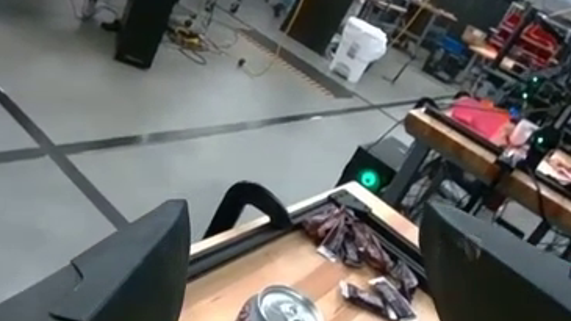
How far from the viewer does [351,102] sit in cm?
509.8

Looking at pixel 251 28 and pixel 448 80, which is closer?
pixel 251 28

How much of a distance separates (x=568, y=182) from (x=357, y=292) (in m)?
1.392

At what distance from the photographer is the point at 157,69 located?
3543 mm

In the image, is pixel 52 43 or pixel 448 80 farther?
pixel 448 80

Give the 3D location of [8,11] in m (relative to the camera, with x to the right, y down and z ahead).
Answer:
(-1.829, -0.982, 3.216)

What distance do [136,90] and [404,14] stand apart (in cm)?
397.1

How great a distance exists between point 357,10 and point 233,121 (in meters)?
3.337

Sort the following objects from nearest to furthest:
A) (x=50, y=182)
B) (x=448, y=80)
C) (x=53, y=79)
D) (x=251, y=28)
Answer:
(x=50, y=182) < (x=53, y=79) < (x=251, y=28) < (x=448, y=80)

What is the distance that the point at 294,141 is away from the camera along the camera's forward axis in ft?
11.547

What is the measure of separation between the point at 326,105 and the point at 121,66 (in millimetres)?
1955

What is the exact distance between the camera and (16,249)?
63.47 inches

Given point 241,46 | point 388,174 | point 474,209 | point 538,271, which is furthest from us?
point 241,46

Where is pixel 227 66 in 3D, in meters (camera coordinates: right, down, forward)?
(-0.493, -0.797, 4.252)

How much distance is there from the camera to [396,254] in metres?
0.773

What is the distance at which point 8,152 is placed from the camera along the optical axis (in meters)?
2.015

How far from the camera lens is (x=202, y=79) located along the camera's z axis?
12.327 ft

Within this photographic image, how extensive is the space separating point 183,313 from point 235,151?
2506 millimetres

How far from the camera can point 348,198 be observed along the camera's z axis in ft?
2.794

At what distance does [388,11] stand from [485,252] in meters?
6.295

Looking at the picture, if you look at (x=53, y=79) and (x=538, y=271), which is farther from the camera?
(x=53, y=79)

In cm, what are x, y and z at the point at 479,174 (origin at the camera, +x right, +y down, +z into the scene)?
(63.6, 4.4, 169.4)

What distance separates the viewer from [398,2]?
571.8 cm
